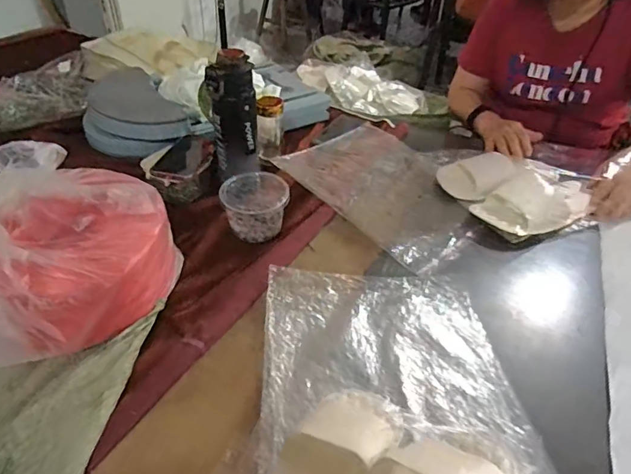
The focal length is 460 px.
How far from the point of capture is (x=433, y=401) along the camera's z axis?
0.57 metres

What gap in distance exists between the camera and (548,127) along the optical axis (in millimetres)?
1044

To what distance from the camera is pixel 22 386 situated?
1.781 feet

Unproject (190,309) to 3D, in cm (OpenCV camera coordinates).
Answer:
(-17.9, 10.3, 64.2)

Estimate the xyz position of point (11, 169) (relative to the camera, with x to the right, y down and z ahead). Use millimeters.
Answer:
(-388, -86, 556)

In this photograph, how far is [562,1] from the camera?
937mm

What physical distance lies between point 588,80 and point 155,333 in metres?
0.96

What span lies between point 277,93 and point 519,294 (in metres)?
0.64

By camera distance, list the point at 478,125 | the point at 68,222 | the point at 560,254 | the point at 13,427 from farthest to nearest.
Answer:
the point at 478,125 → the point at 560,254 → the point at 68,222 → the point at 13,427

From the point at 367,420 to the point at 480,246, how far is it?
374mm

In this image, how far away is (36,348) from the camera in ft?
1.67

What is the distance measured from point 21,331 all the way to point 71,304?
0.06m

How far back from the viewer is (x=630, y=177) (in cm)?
83.4

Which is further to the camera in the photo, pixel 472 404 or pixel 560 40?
pixel 560 40

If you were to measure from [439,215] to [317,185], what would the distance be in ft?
0.73

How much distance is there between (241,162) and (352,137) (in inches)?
11.50

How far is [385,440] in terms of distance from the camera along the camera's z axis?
485 mm

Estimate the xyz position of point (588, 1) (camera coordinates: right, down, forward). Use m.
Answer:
(0.514, -0.449, 0.926)

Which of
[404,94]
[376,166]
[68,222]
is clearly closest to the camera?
[68,222]

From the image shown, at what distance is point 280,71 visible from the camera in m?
1.16

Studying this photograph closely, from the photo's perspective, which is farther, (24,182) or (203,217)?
(203,217)

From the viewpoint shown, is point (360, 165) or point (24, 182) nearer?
point (24, 182)

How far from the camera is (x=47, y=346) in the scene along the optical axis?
1.703 feet
